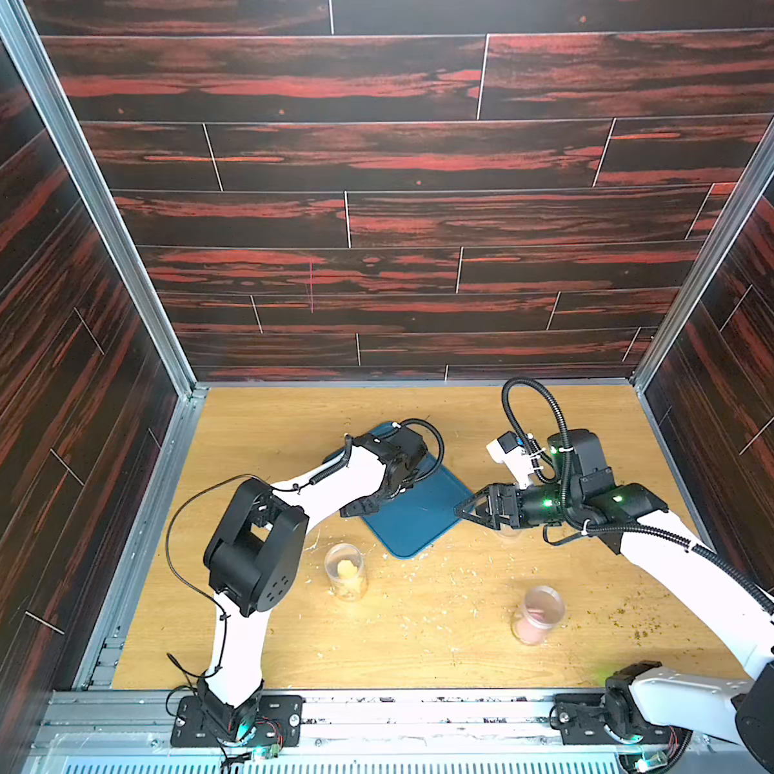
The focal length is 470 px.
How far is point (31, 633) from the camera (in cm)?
73.3
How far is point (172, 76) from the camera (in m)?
0.737
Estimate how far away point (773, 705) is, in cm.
41.2
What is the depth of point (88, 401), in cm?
86.8
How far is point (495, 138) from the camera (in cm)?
79.0
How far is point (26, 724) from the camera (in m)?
0.721
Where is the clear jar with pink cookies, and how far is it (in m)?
(534, 622), 0.755 m
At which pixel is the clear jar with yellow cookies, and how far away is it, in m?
(345, 564), 0.864 m
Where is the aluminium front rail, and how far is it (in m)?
(350, 731), 0.751 m
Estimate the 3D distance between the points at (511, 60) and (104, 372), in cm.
89.0
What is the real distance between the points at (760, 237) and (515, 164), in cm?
46.8
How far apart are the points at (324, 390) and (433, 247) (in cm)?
47.2
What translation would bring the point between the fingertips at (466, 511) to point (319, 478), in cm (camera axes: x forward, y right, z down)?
-17.4, -21.2, -7.1
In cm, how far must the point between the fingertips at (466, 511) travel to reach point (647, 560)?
28.8
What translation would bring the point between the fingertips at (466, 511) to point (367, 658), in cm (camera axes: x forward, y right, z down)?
5.1, -16.3, 26.4
